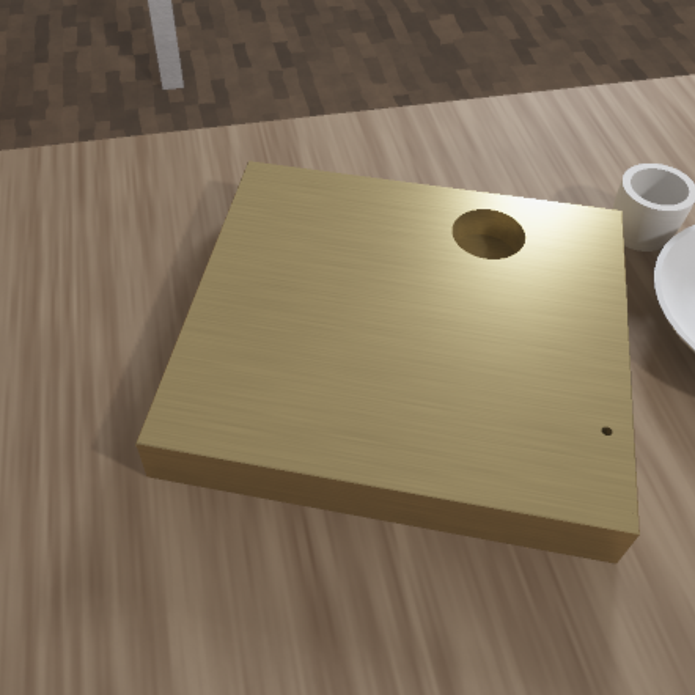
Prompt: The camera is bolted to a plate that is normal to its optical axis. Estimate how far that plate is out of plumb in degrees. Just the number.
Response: 51

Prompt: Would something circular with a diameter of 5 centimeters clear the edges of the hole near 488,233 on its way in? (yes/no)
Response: No

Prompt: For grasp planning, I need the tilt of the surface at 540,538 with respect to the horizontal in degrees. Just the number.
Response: 90

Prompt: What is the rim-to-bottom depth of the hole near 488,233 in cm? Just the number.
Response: 2

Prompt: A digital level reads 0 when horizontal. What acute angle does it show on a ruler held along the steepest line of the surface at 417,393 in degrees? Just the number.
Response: 0

